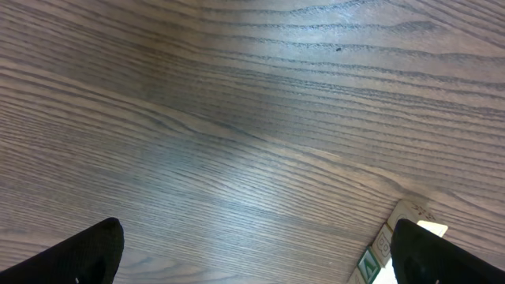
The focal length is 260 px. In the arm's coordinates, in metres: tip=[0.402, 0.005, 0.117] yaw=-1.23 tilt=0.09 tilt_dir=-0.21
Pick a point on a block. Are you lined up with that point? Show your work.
Block: pixel (411, 211)
Where the gripper would land: (245, 128)
Error right in the picture ≈ 0.149 m
Error up in the picture ≈ -0.075 m
Picture right, in the arm's axes = (cos(yaw), sin(yaw)) = (cos(-1.23), sin(-1.23)) = (0.334, -0.942)
Picture up, in the arm's axes = (-sin(yaw), cos(yaw)) = (0.942, 0.334)
Move = error right · picture right + error up · picture up = 0.149 · (0.334, -0.942) + (-0.075) · (0.942, 0.334) = (-0.021, -0.165) m
New position = tip + move = (0.402, 0.005) + (-0.021, -0.165) = (0.381, -0.160) m
Length of the move = √((-0.021)² + (-0.165)²) = 0.166 m
Lined up (within 0.02 m)? 0.166 ≥ 0.02, so no
